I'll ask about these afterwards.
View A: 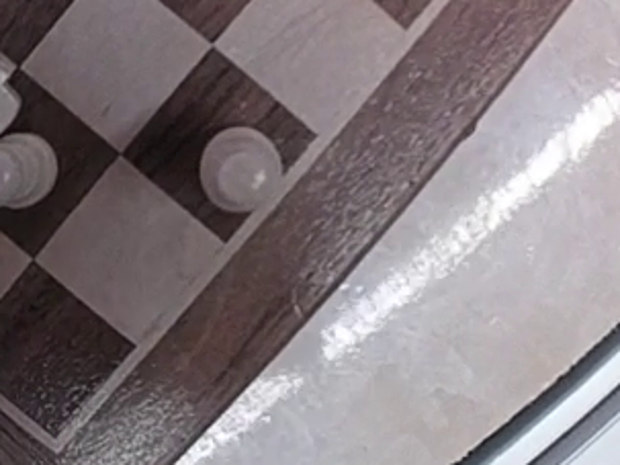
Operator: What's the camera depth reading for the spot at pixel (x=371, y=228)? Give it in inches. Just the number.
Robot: 6.3
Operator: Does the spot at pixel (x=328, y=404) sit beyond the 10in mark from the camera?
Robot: No
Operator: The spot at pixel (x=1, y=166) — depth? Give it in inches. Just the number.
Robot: 4.8
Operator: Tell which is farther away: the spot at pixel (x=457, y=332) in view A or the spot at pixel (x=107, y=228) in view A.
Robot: spot at pixel (x=457, y=332) in view A
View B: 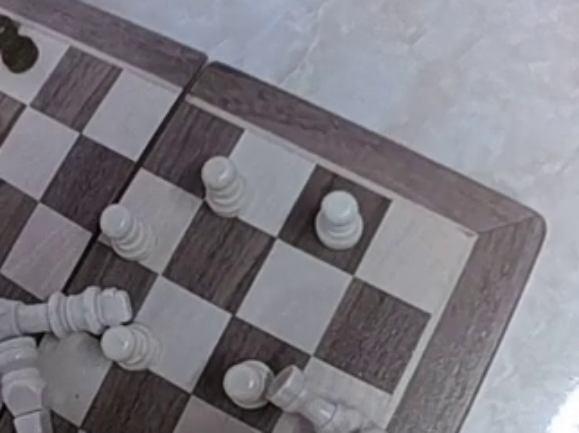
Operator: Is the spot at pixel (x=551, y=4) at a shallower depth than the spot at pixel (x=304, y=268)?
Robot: No
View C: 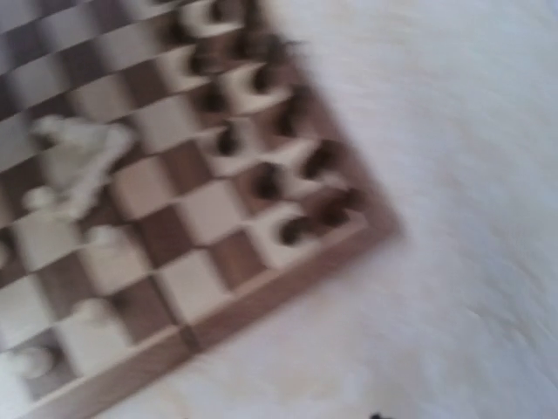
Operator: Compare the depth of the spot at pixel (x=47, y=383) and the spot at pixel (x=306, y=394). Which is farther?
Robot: spot at pixel (x=306, y=394)
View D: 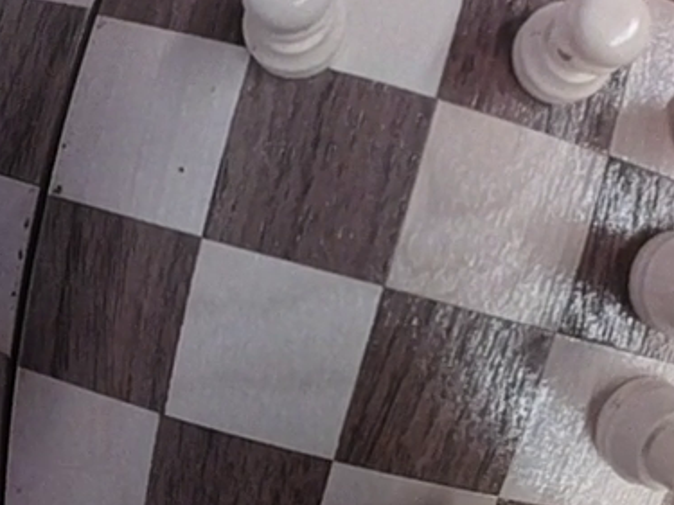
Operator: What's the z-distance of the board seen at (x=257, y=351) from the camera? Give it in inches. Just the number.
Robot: 4.0
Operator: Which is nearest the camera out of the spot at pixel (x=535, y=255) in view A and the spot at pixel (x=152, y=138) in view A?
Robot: spot at pixel (x=152, y=138) in view A
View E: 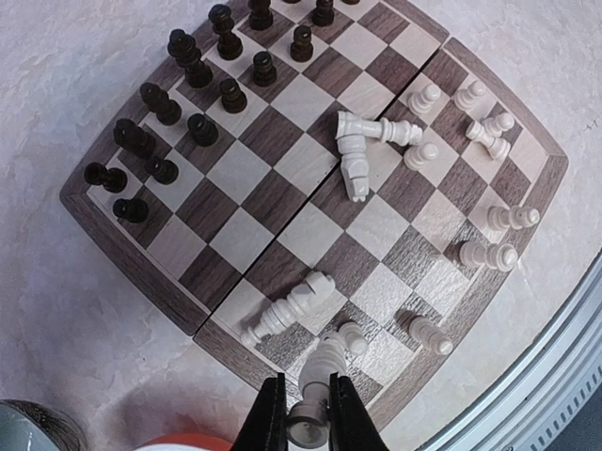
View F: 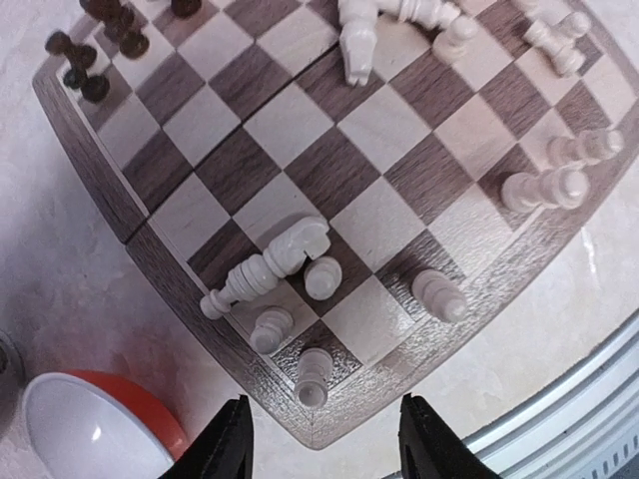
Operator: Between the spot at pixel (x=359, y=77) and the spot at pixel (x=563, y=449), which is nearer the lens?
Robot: spot at pixel (x=359, y=77)
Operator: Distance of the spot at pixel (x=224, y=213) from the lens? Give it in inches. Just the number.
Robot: 6.0
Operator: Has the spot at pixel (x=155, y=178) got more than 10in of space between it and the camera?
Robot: No
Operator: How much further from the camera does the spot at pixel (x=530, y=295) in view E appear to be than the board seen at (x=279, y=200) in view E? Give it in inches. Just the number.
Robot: 1.2
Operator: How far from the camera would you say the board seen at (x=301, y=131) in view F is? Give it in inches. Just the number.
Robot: 5.9
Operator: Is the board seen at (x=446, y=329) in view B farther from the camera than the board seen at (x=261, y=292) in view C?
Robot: No
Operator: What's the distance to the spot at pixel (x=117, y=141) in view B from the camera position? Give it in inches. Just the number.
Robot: 9.3
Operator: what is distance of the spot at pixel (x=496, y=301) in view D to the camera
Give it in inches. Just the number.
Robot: 3.9
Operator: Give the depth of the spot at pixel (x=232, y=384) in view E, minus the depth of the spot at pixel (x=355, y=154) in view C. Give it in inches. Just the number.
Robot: -2.4
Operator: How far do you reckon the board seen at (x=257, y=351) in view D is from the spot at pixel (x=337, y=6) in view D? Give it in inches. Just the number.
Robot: 2.1
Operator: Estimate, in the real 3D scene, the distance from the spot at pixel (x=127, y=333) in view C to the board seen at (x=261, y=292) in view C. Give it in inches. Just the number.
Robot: 3.0
